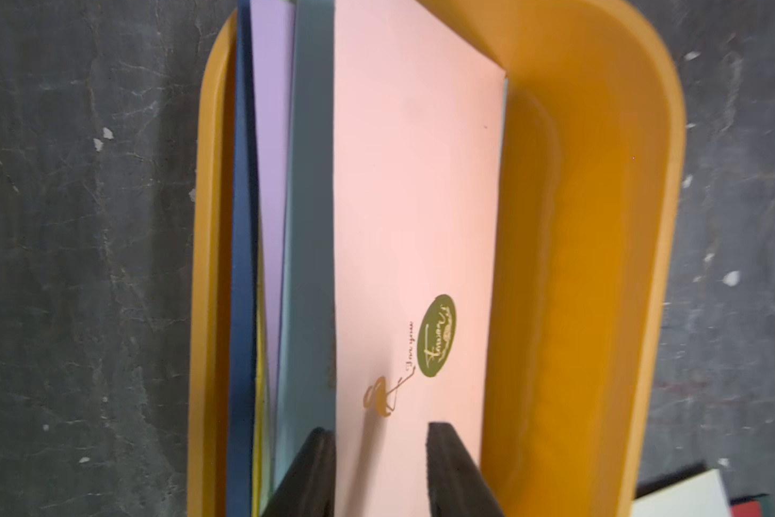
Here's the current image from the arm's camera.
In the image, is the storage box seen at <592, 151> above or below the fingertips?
above
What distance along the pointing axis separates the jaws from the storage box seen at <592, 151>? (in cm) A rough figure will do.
9
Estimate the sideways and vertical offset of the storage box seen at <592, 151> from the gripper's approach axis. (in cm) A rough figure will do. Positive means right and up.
[9, 5]
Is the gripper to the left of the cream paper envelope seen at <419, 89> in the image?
yes
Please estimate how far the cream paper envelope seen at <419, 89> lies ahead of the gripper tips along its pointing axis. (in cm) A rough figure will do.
6
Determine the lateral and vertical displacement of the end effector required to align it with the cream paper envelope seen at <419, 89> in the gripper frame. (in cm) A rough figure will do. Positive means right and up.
[1, 8]
